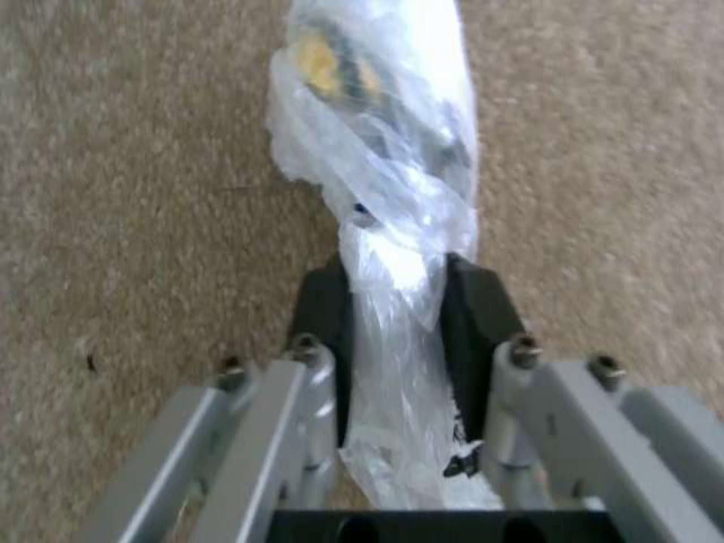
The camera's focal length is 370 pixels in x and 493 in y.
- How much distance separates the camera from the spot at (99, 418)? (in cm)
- Its depth is about 14.0cm.
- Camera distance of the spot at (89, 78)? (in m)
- The depth is 0.158m.
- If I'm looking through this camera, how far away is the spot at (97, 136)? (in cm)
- It's roughly 15.5cm from the lens.
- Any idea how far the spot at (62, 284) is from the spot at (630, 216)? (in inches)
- It's about 9.9in.
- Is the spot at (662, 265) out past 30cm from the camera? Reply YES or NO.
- NO
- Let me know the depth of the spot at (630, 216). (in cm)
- The depth is 17.4cm.
